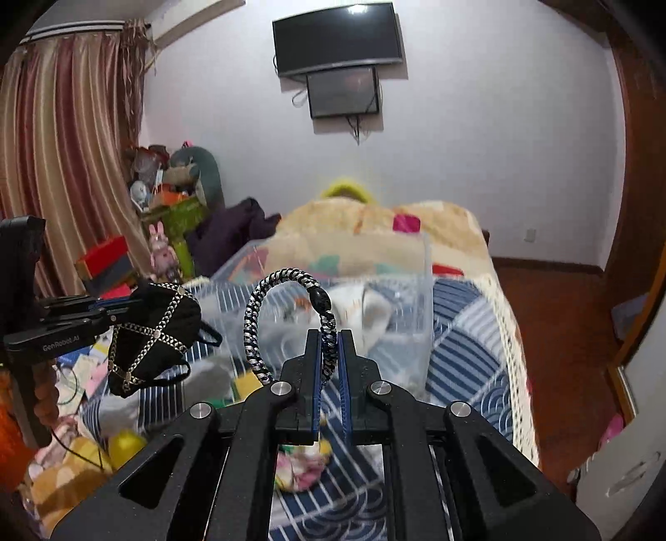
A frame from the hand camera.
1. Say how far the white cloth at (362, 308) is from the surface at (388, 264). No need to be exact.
112 mm
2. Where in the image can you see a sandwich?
This image doesn't seem to have a sandwich in it.
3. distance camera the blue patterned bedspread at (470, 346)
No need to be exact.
209 mm
